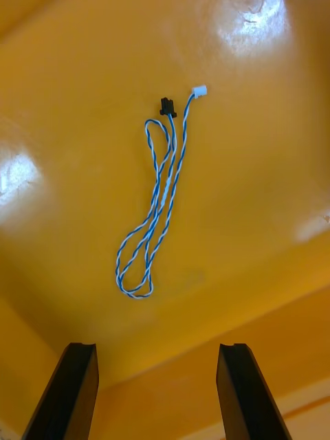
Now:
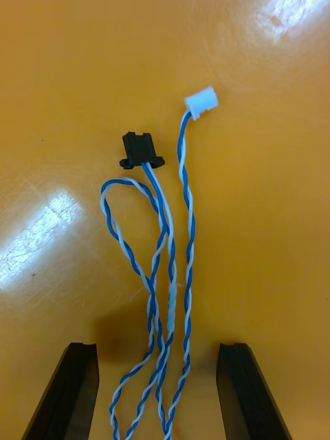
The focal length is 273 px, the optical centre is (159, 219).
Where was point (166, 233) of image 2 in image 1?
[171, 151]
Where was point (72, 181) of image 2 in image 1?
[127, 116]
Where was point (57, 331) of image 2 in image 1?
[96, 202]
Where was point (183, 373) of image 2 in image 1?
[162, 233]
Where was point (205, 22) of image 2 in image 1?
[208, 54]
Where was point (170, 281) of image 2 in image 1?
[168, 177]
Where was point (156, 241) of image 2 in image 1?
[164, 155]
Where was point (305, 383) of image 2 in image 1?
[222, 242]
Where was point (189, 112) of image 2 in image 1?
[193, 94]
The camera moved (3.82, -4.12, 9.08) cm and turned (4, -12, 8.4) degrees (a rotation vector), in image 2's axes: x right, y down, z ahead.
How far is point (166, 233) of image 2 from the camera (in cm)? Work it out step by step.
In image 1: (171, 151)
Lens distortion: small
Without the rotation = (171, 151) rotated by (-4, 12, -8.4) degrees = (220, 164)
Parallax in y = 164 − 233 = -69 px
Pixels from centre = 164 − 219 = -55 px
Depth = (focal length × move down − pixels from centre × move ahead) ÷ parallax = (273 × (-4.12) − (-55) × 9.08) ÷ (-69) = (-1124.76 − (-499.4)) ÷ (-69) = -625.36 ÷ (-69) = 9.1 cm
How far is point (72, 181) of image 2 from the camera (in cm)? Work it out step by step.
In image 1: (127, 116)
Lens distortion: small
Without the rotation = (127, 116) rotated by (-4, 12, -8.4) degrees = (171, 139)
Parallax in x = 171 − 72 = 99 px
Pixels from centre = 171 − 159 = 12 px
Depth = (focal length × move right − pixels from centre × move ahead) ÷ parallax = (273 × 3.82 − 12 × 9.08) ÷ 99 = (1042.86 − 108.96) ÷ 99 = 933.9 ÷ 99 = 9.4 cm
